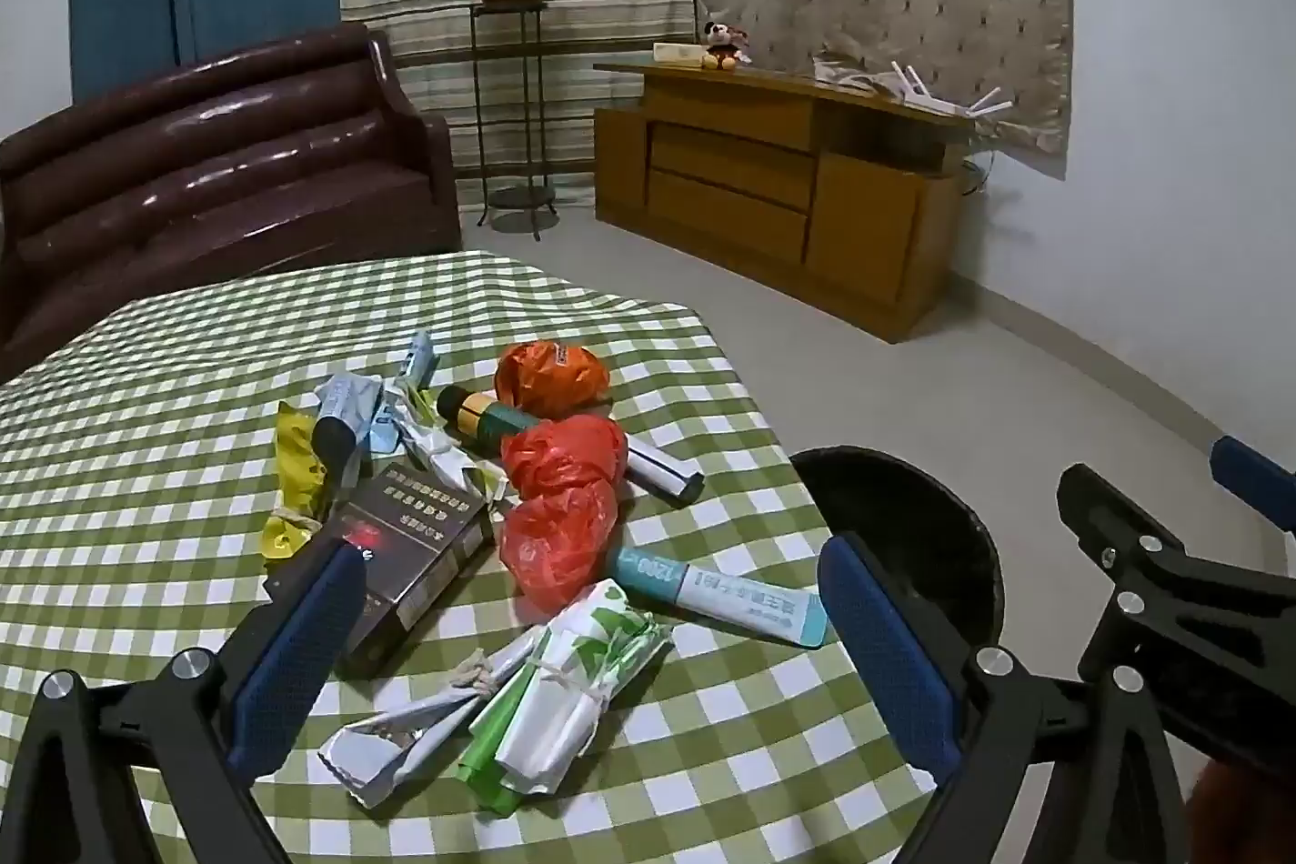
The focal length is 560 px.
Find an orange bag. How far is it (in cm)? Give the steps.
Location: (544, 379)
Endpoints: (494, 379), (607, 379)
Size in the image = 607 − 494 = 113 px
Actual size ≈ 5.8 cm
Distance from the camera = focal length × actual size ÷ size in the image = 560 × 5.8 ÷ 113 = 28.7 cm
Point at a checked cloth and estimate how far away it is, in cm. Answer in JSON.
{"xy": [706, 827], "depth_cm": 12.9}
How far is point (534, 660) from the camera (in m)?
0.158
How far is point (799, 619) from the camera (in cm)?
18.2
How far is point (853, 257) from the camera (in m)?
1.404
